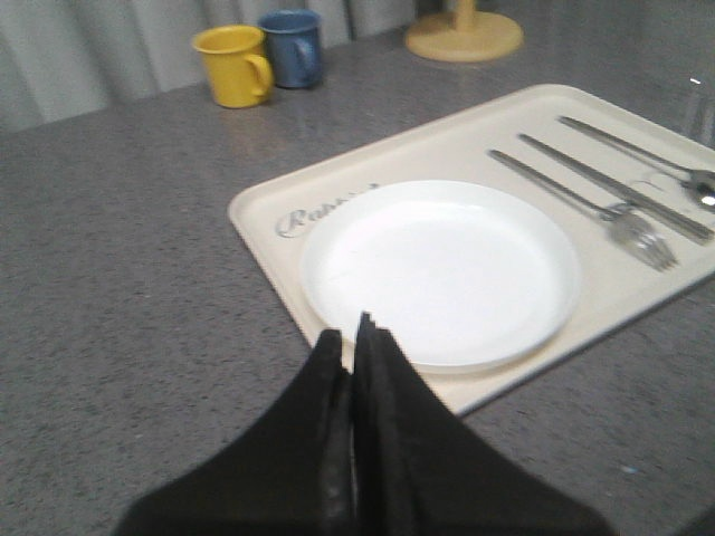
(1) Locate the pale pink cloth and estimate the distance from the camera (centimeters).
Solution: not visible
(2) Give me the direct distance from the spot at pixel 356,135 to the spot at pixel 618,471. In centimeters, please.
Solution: 38.5
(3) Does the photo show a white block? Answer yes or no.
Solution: no
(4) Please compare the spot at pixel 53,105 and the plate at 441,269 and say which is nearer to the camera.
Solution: plate at 441,269
